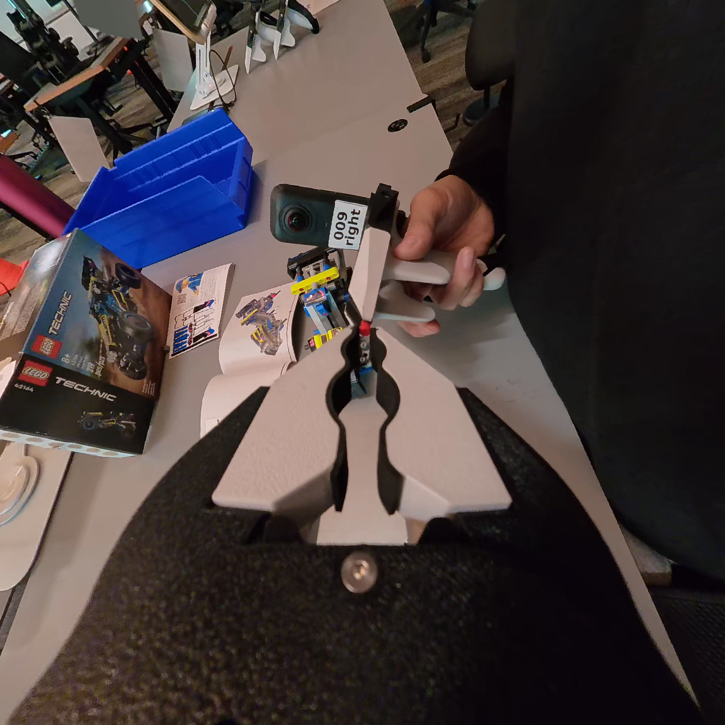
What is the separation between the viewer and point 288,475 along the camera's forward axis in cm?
7.0

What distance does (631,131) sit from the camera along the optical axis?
14.8 centimetres

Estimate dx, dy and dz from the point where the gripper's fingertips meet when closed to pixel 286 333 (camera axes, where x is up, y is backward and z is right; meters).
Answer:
(0.019, -0.205, -0.089)

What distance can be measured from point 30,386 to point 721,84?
1.611 feet

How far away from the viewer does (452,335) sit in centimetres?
31.2

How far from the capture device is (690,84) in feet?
0.404

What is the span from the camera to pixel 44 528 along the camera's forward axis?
0.362m

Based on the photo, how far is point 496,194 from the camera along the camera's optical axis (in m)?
0.266

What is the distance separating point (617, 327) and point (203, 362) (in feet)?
1.416

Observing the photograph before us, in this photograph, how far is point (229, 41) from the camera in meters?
1.258

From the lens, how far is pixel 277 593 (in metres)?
0.047

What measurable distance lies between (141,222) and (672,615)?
743mm

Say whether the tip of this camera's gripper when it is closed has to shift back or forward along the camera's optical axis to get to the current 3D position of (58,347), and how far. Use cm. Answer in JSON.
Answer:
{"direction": "forward", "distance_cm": 15.9}

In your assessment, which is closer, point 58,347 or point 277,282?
point 58,347

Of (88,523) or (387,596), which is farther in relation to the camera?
(88,523)

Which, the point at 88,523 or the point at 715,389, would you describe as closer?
the point at 715,389

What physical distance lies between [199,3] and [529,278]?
1319mm

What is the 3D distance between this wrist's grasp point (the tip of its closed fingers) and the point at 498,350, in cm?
18.9

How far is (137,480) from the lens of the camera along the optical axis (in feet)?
1.165

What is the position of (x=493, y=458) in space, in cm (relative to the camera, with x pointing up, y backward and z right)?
(-2.3, -7.4, 3.2)

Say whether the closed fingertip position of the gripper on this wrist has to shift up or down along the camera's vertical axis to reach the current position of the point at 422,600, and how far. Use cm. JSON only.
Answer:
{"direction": "down", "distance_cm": 5.1}

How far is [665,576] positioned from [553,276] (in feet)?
0.780

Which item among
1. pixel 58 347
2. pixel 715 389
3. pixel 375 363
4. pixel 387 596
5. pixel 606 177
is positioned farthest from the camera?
pixel 58 347

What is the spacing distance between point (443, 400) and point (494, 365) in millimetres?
217

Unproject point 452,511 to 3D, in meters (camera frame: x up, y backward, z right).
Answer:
(-0.031, -0.063, 0.019)

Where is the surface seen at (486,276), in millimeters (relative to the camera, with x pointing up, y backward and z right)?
(72, -255, 104)

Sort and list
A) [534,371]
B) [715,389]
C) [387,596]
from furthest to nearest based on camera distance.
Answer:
[534,371]
[715,389]
[387,596]
